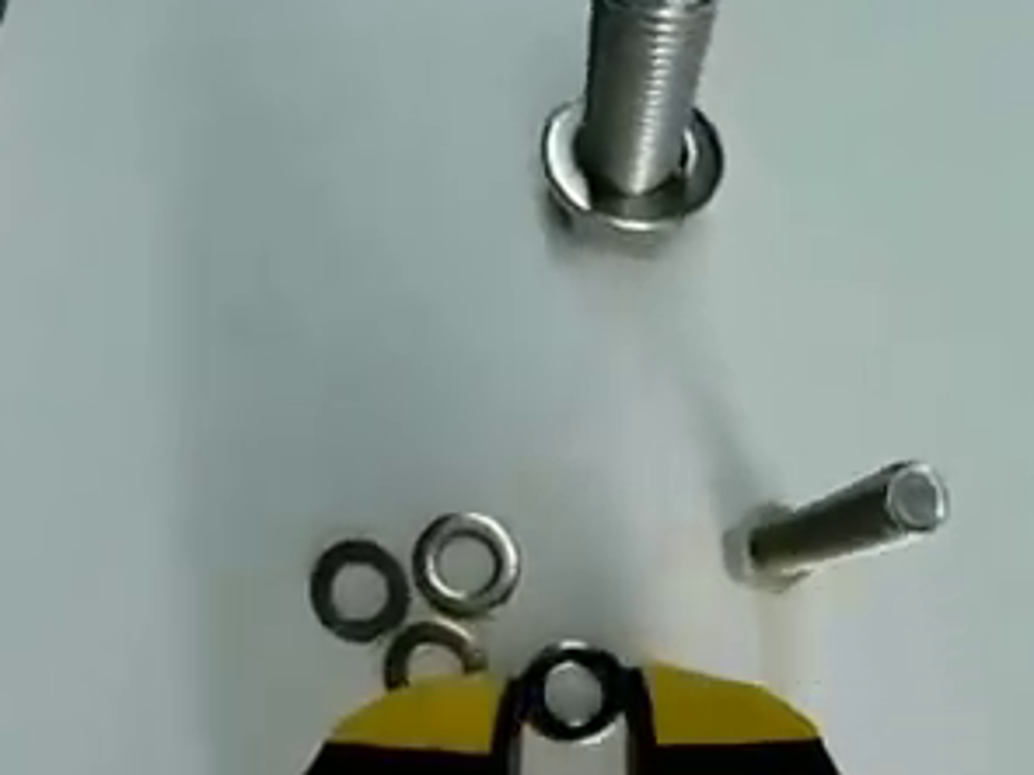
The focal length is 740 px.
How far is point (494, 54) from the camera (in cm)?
17.6
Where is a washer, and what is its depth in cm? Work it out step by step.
Location: (455, 528)
Endpoints: (413, 565), (518, 565)
Size in pixels = 518 − 413 = 105 px
Real size ≈ 1.9 cm
Distance = focal length × real size ÷ size in pixels = 740 × 1.9 ÷ 105 = 13.4 cm
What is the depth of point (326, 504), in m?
0.136
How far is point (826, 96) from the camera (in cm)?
17.2
